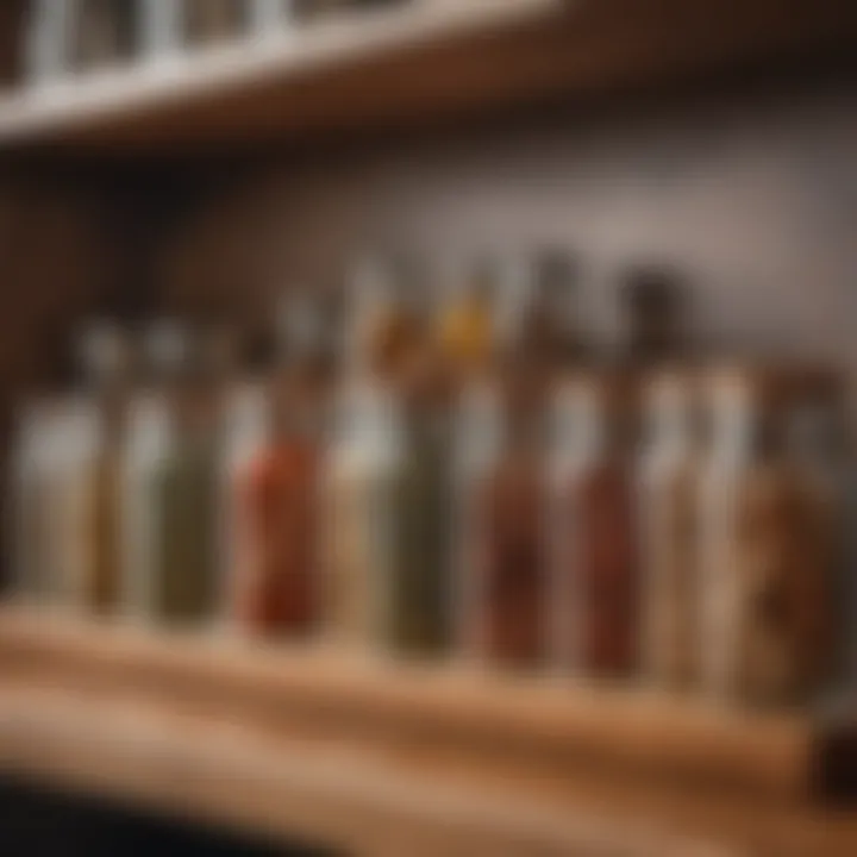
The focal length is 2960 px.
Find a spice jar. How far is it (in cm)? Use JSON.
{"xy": [286, 490], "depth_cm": 111.0}
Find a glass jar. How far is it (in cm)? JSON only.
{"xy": [764, 551], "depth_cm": 96.2}
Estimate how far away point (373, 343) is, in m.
1.137
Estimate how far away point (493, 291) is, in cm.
114.4
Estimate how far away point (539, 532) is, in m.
1.031
